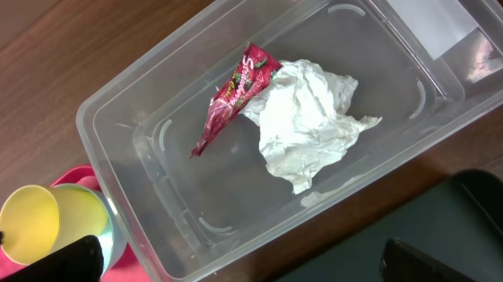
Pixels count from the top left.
### Would panning the wrist camera slightly left bring the yellow cup nearer the image centre?
yes

### If the camera image were accidentally flipped horizontally twice, which side of the gripper would the yellow cup be on, right or left?
left

